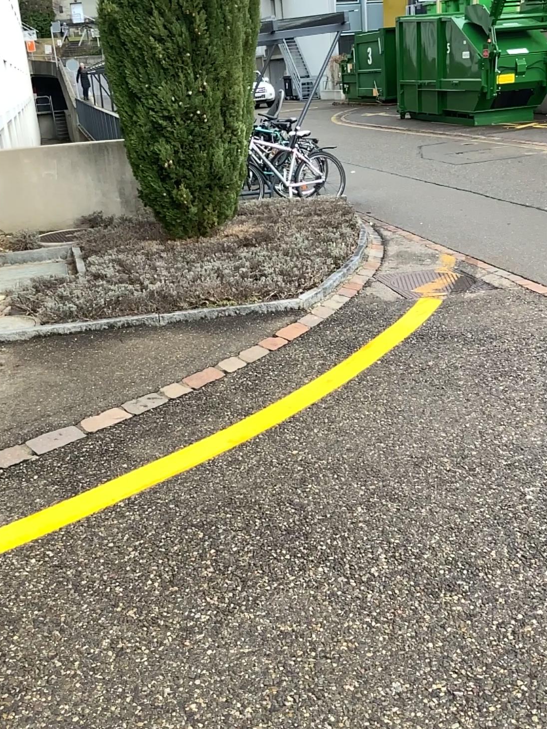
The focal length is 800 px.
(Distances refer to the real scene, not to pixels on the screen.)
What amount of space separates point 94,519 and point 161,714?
100cm

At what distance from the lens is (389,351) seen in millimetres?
4342

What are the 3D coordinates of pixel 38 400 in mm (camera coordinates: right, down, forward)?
(-1136, 170, 3897)

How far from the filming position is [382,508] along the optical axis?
9.45 ft

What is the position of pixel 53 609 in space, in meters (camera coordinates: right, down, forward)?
(-0.66, 0.73, 2.42)

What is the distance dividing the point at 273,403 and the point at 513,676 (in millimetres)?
1926

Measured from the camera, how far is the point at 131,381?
4088 mm

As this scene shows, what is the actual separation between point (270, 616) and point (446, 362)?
7.19ft

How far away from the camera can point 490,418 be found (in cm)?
354

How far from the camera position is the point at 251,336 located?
15.2 ft

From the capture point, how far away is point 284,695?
2.05m

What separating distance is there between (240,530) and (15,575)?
0.74 meters

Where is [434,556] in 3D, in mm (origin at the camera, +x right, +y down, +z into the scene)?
(523, 623, 2578)

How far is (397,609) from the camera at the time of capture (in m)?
2.35

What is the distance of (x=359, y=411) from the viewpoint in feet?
12.1

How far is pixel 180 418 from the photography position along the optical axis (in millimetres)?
3687
